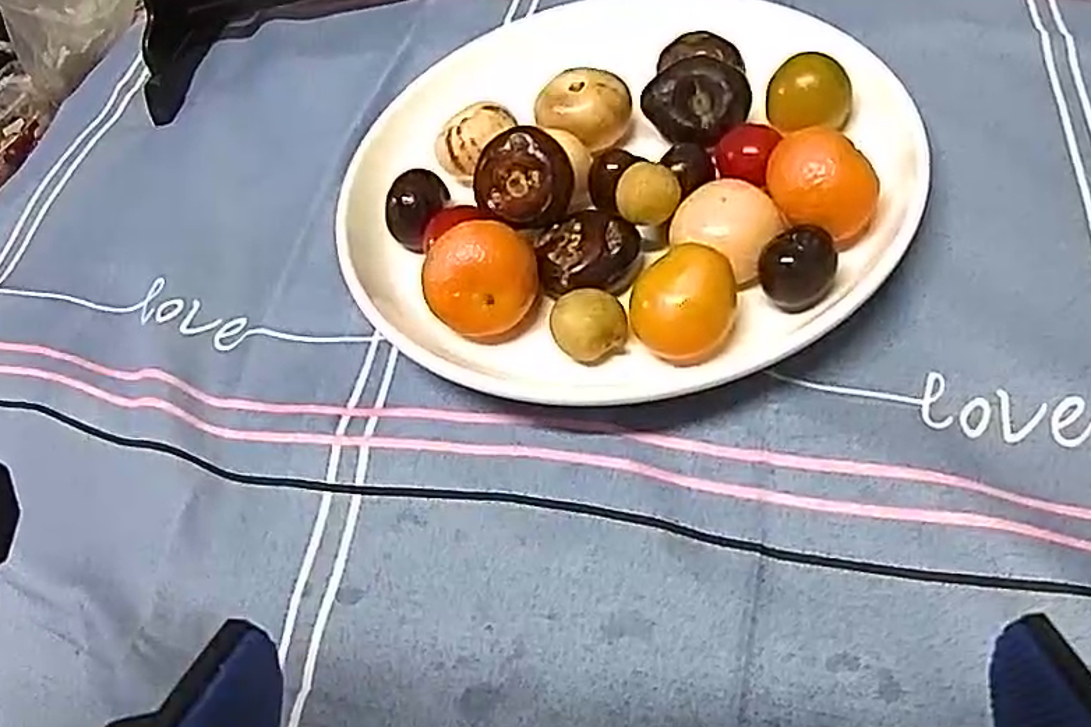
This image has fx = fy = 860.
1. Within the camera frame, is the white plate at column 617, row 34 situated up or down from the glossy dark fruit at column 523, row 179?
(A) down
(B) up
B
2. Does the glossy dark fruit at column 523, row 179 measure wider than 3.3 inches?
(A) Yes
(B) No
B
